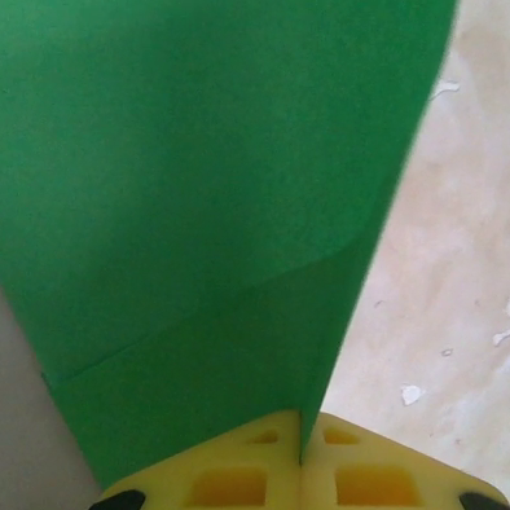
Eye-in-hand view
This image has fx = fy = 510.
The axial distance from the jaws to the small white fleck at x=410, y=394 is 3.4cm.
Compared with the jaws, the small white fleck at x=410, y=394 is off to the right.
